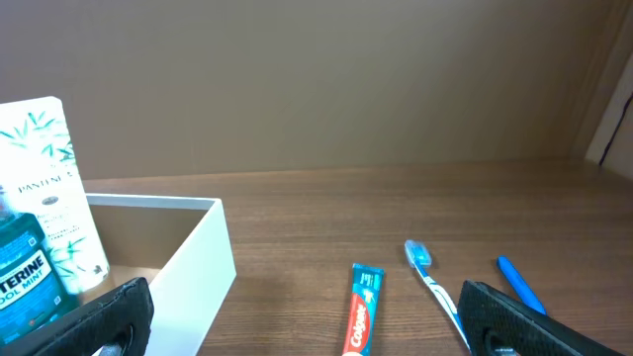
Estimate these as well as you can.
When pixel columns are numbered from the right, which object has the smaller column index, the toothbrush at pixel 418,256 or the teal mouthwash bottle at pixel 36,301?
the toothbrush
From the camera's view, is the claim 'the toothbrush at pixel 418,256 is not right of the teal mouthwash bottle at pixel 36,301' mistaken?
yes
Were the toothpaste tube at pixel 368,275 dragged directly away from the gripper, would it drift right or left in this view?
right
Would it be wrong to say the gripper is to the left of the toothpaste tube at pixel 368,275 in the wrist camera image?
no
